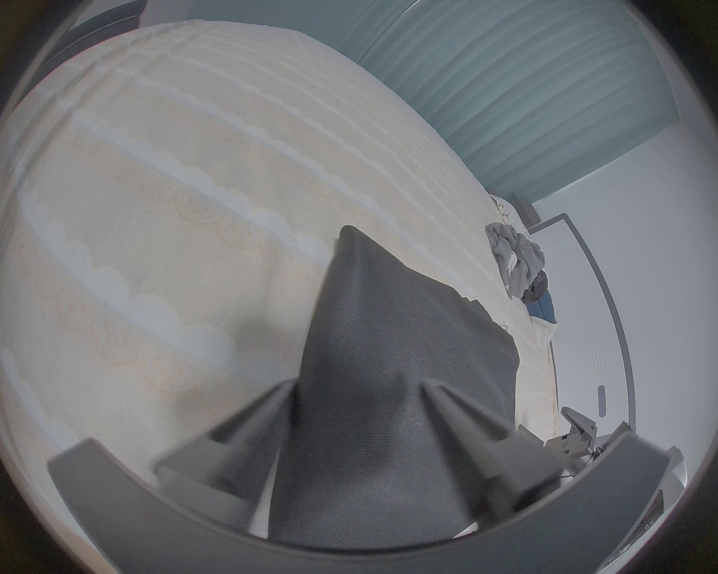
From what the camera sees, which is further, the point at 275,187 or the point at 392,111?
the point at 392,111

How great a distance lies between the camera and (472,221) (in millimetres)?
403

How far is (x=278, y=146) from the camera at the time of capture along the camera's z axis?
0.432ft

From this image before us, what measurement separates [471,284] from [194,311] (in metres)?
0.308

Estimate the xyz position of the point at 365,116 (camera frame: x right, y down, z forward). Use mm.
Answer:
(15, -300, 270)

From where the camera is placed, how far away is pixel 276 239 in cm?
10.7

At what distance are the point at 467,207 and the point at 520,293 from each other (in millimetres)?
255

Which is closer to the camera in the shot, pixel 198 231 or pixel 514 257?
pixel 198 231

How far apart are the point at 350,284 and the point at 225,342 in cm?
7.6

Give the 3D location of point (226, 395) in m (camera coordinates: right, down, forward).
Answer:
(-0.056, 0.046, 0.067)

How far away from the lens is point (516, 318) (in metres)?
0.410

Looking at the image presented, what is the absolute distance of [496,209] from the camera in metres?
0.917

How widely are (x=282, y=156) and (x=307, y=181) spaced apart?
0.102 ft

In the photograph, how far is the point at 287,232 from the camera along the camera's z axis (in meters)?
0.113

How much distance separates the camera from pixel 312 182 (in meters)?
0.140

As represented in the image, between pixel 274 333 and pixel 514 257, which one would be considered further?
pixel 514 257

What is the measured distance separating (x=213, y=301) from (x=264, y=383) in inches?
1.74

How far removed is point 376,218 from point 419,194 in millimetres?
132

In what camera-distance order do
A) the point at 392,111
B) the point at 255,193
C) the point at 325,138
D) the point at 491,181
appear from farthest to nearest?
the point at 491,181, the point at 392,111, the point at 325,138, the point at 255,193

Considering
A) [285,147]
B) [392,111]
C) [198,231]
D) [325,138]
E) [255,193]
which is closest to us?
[198,231]

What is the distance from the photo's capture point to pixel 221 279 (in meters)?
0.082

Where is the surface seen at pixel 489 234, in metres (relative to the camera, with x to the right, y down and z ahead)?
(0.369, -0.148, 0.467)

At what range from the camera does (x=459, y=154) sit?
3.799 feet
